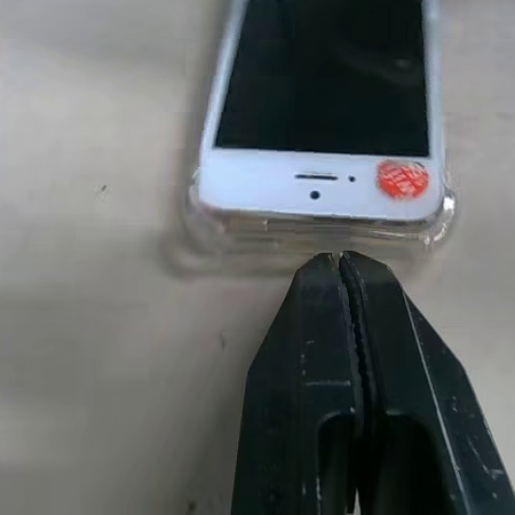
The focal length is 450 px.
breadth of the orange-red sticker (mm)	12
